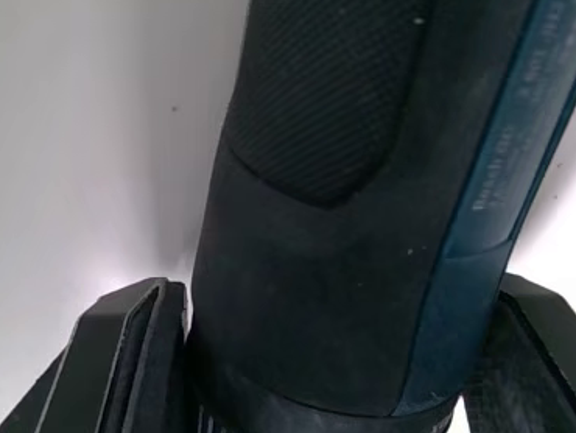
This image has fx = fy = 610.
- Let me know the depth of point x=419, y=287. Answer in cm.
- 6.6 centimeters
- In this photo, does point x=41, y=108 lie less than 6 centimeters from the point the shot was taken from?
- No
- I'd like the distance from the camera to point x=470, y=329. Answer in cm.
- 7.3 centimeters
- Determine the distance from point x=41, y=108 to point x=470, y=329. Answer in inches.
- 2.6 inches
